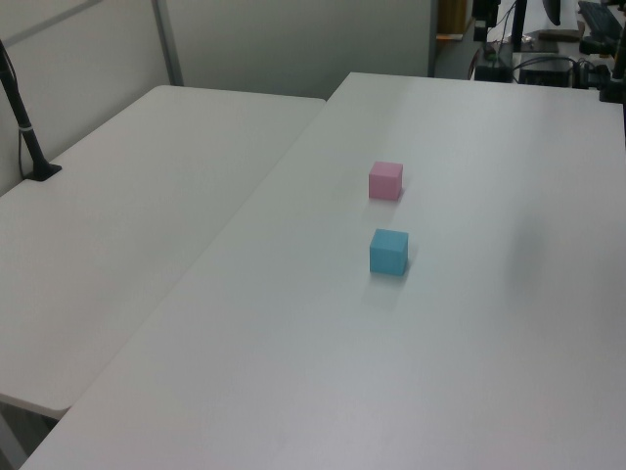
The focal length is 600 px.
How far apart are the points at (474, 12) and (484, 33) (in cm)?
4.9
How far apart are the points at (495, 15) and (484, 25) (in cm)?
9.8
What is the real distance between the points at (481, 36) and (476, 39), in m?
0.010
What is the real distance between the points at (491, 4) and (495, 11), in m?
0.093
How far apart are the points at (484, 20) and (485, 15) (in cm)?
1.9
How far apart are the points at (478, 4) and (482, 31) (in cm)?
4.4
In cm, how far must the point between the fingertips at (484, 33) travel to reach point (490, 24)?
4.4
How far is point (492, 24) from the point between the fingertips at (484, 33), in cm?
4.4
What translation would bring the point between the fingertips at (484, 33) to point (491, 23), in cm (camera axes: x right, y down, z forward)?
2.0, -2.9, 2.7
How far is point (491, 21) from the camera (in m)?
1.081
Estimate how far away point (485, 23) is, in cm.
100.0
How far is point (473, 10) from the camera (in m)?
0.973
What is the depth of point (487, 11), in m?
0.965
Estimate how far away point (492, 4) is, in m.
0.985
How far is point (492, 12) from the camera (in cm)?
107.3
